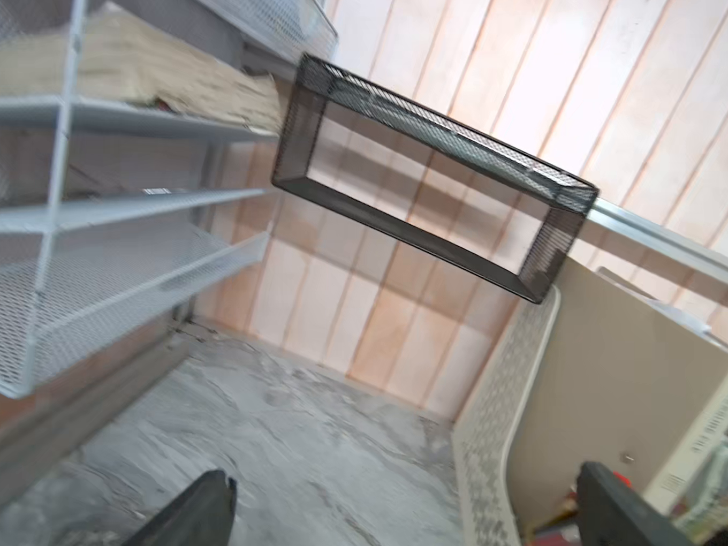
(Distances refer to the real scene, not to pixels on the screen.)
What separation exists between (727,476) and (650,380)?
0.391 ft

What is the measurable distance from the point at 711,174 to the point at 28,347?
717 mm

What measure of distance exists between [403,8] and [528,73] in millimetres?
174

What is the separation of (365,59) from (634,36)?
0.336m

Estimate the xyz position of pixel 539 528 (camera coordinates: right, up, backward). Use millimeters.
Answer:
(148, -201, -286)

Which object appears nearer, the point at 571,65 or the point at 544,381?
the point at 544,381

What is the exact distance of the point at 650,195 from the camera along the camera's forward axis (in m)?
0.457

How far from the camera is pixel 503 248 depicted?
0.524 m

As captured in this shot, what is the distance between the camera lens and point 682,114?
424 millimetres

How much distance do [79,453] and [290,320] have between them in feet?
0.983

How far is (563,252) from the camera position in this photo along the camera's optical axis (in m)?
0.375

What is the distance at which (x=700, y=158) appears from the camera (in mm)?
436

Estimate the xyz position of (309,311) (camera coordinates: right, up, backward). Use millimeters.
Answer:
(-85, -60, -601)

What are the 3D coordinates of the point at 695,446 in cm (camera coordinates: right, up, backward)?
(23.4, -11.5, -22.7)

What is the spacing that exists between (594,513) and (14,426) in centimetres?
52.8

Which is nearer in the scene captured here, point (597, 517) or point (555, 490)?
point (597, 517)

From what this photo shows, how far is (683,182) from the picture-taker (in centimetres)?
44.7

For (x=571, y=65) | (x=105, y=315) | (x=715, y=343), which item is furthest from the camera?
(x=571, y=65)

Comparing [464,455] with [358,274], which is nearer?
[464,455]

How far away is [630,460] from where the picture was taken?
0.264 metres

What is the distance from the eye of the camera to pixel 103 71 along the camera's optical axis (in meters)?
0.219

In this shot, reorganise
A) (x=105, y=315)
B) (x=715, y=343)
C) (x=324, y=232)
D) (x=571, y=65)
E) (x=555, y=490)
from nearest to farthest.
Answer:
(x=715, y=343) → (x=105, y=315) → (x=555, y=490) → (x=571, y=65) → (x=324, y=232)

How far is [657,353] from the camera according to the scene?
0.262m
